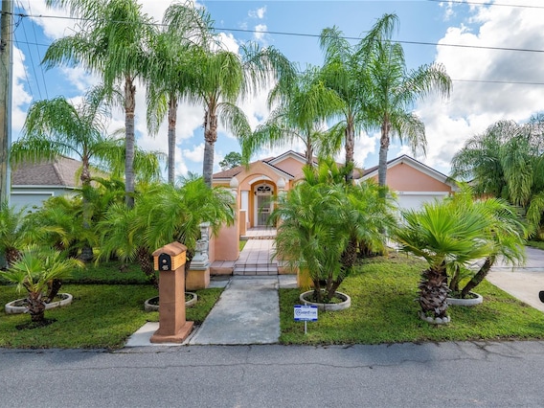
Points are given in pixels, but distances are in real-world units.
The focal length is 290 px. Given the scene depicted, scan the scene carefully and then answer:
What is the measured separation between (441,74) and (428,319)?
8079 millimetres

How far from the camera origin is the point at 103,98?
9.56 meters

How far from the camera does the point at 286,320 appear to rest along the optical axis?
5569 millimetres

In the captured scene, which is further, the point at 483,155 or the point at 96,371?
the point at 483,155

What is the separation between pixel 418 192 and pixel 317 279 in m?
14.6

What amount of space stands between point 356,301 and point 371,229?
1.85 meters

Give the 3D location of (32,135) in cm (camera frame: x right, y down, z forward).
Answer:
(-714, -204, 871)

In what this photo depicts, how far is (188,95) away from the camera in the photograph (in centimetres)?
860

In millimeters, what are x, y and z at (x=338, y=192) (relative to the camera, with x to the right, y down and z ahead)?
(1392, -228, 5965)

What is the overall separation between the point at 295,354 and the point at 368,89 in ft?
28.2

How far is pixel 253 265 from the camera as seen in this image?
9201 mm

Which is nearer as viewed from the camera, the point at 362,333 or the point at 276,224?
the point at 362,333

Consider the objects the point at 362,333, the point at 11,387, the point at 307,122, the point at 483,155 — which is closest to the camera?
the point at 11,387

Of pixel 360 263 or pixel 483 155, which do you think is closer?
pixel 360 263

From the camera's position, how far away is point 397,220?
590 centimetres

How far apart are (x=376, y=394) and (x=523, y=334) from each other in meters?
3.34

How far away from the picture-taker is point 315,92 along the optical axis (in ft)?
28.9

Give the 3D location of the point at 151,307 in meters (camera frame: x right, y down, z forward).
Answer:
(-2.56, 2.22, 6.19)

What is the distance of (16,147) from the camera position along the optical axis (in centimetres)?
878

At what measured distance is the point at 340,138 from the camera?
10894 millimetres

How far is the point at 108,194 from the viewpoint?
9.28m

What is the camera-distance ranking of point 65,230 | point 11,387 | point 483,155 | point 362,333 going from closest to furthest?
point 11,387 < point 362,333 < point 65,230 < point 483,155

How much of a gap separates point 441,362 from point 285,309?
2.93m
